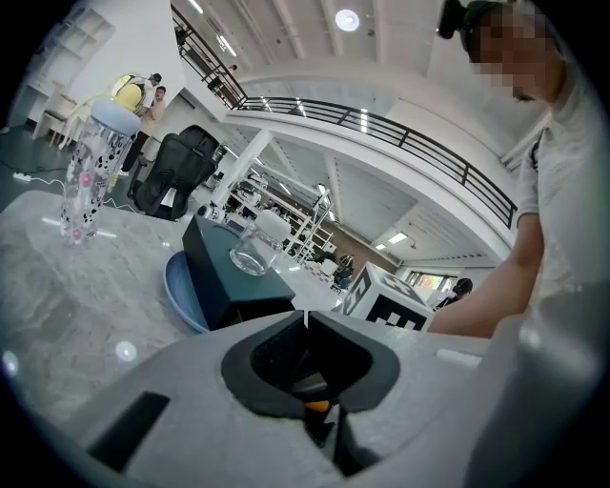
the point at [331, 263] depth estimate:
9.5 ft
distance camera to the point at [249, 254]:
0.7 ft
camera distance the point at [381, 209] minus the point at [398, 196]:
2.9 ft
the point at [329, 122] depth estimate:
8.3 ft
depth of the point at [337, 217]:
17.9 ft
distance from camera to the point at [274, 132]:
8.9 ft
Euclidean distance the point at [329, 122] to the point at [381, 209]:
8.1 ft
